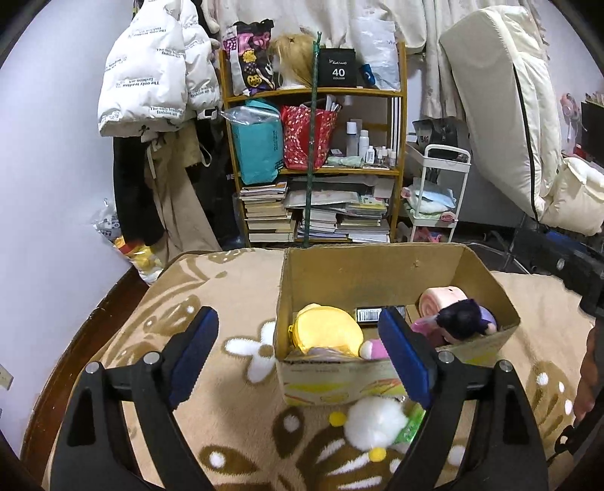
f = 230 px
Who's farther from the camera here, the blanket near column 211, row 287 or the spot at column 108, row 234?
spot at column 108, row 234

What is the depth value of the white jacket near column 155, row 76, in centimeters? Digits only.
42.7

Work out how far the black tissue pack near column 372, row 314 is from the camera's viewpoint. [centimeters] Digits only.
28.2

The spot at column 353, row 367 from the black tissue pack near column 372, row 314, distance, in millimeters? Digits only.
147

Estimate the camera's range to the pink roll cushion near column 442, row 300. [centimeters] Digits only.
24.7

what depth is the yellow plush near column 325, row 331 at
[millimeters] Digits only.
240

